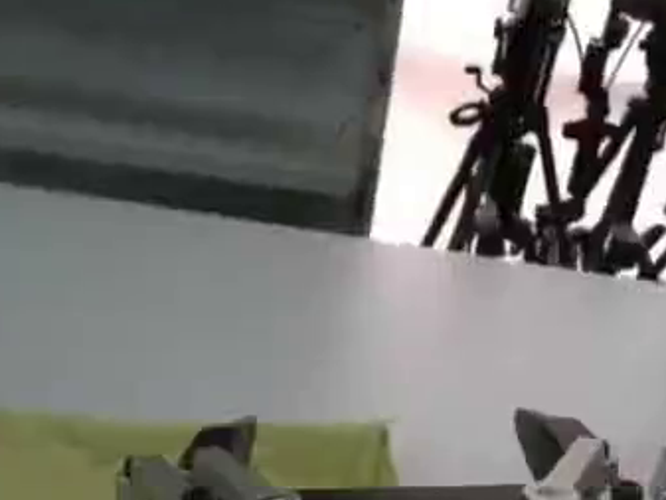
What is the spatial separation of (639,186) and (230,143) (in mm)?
747

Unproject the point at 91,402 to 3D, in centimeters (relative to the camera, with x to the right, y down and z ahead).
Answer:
(-11.9, 7.6, 32.8)

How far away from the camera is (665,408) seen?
384 mm

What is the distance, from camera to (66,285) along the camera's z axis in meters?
0.448

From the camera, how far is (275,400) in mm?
347

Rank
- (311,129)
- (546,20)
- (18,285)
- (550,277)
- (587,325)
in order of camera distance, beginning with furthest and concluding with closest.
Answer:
(311,129) > (546,20) > (550,277) > (587,325) > (18,285)

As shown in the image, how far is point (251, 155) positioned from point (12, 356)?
771 millimetres

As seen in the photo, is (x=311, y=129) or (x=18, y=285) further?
(x=311, y=129)

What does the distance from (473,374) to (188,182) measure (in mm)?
1136

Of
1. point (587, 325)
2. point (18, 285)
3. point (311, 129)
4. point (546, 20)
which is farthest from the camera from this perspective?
point (311, 129)

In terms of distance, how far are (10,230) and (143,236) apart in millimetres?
99

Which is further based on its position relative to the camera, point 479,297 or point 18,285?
point 479,297

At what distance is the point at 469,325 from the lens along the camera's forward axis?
462 mm

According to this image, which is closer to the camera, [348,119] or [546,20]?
[546,20]

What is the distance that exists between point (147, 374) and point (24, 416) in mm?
66

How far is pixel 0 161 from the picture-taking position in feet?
4.815

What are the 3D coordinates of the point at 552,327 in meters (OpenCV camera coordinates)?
(0.164, 0.057, 0.475)

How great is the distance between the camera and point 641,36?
1.238 metres

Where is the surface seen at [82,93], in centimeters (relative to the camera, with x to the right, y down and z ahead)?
(-50.3, -31.2, 137.2)

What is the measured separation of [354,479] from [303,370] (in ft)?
0.319

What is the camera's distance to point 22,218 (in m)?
0.554

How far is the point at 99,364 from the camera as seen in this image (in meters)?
0.360

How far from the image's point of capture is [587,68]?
1107 mm
